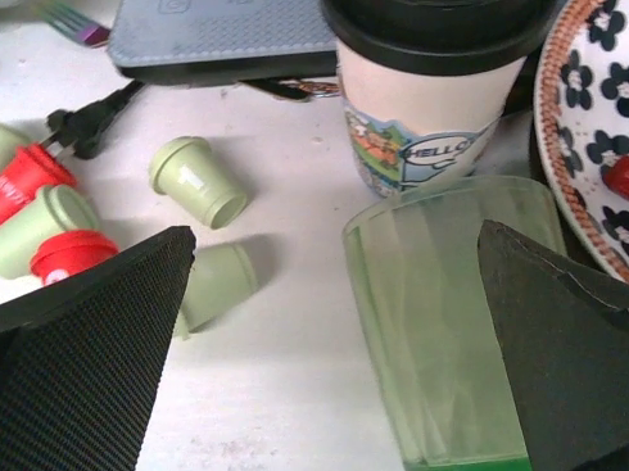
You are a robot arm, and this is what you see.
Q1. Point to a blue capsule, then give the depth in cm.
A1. I can't tell, because I don't see any blue capsule.

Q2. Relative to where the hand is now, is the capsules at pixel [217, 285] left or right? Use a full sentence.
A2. Relative to the gripper, the capsules at pixel [217, 285] are on the left.

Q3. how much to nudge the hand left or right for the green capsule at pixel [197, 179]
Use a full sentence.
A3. Measured sideways from the fingers, the position of the green capsule at pixel [197, 179] is 6.0 centimeters to the left.

